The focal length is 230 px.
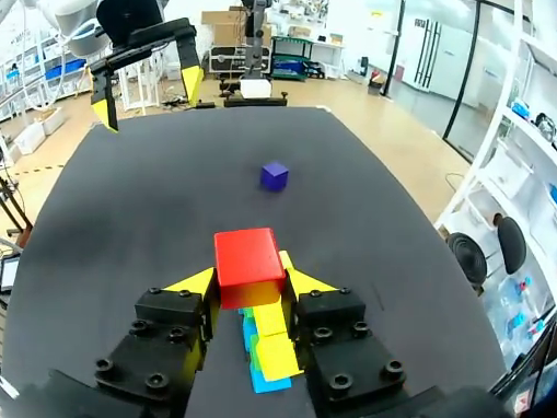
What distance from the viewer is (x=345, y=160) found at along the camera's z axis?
44.7 cm

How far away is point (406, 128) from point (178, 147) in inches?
125.45

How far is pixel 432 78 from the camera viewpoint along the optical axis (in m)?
2.69

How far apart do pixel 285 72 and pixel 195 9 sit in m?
1.93

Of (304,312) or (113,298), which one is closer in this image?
(304,312)

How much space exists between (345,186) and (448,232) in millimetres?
1418

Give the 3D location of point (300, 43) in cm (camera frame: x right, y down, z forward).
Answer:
(45.7, -292.2, 333.8)

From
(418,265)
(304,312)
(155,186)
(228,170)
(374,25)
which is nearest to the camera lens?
(304,312)

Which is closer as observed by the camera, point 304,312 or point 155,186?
point 304,312

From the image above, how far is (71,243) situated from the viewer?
8.84 inches

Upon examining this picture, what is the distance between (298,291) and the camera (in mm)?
84

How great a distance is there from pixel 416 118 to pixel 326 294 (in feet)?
13.46

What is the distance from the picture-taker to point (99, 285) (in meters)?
0.20

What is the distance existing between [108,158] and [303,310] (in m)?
0.47

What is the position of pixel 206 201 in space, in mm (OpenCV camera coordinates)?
(-104, -9, 323)

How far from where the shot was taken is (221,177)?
364 mm

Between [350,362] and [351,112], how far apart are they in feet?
10.33

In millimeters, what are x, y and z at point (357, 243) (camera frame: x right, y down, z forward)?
(109, 49, 305)

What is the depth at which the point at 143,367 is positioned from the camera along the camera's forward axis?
43mm

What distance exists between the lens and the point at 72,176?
1.017 feet

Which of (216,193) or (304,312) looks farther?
(216,193)

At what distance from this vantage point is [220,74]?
3.04 metres

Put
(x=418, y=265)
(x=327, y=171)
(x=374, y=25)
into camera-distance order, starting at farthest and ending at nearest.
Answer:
(x=374, y=25) → (x=327, y=171) → (x=418, y=265)
